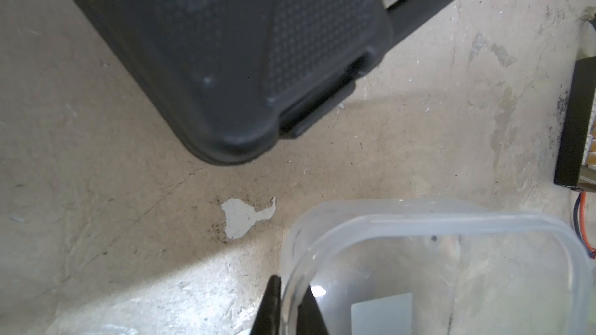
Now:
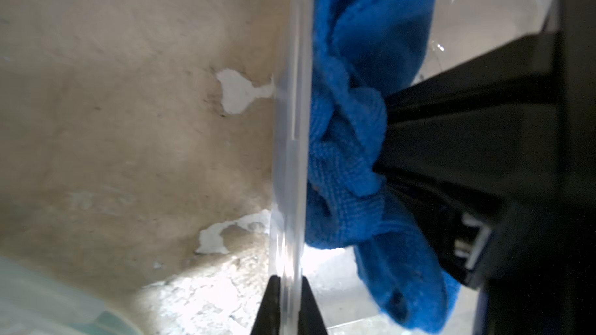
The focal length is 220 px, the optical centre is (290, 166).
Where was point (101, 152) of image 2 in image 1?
[105, 293]
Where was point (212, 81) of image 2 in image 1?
[217, 212]
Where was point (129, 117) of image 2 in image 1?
[135, 256]
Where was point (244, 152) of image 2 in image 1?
[244, 272]
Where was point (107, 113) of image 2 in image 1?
[113, 255]
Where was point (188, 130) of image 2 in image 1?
[191, 260]
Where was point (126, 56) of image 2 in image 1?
[136, 201]
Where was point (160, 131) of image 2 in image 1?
[164, 265]
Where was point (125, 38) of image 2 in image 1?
[136, 184]
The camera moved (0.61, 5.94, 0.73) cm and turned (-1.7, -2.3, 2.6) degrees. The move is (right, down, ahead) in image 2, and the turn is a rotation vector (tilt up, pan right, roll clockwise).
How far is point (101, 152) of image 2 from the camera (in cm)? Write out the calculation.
Same point in image 1: (105, 293)
Lens distortion: small, but non-square pixels can throw off triangulation
Estimated depth: about 9.5 cm
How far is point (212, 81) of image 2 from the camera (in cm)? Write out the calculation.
Same point in image 1: (217, 212)
Lens distortion: small
With the camera's turn undone = (217, 212) rotated by (1.7, 2.3, -2.6) degrees = (229, 208)
Parallax in y = 208 - 81 = 127 px
Pixels from centre = 208 - 166 = 42 px
Depth = (focal length * move down - pixels from centre * move ahead) / parallax = (220 * 5.94 - 42 * 0.73) / 127 = (1306.8 - 30.66) / 127 = 1276.14 / 127 = 10.0 cm
